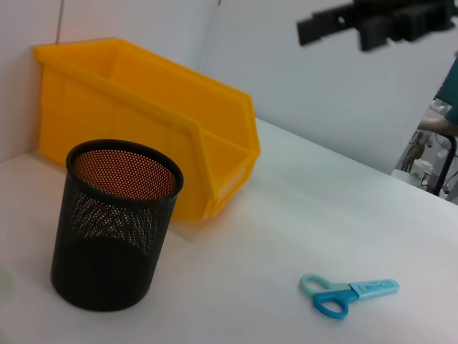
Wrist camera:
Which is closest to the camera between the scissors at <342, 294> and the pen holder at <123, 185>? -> the pen holder
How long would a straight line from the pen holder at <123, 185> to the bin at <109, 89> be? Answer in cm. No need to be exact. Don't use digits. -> ten centimetres
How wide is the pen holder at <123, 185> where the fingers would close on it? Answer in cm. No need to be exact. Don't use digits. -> seven centimetres
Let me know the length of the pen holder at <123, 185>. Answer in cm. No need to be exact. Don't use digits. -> thirteen centimetres
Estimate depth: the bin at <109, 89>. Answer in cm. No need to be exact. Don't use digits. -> forty centimetres
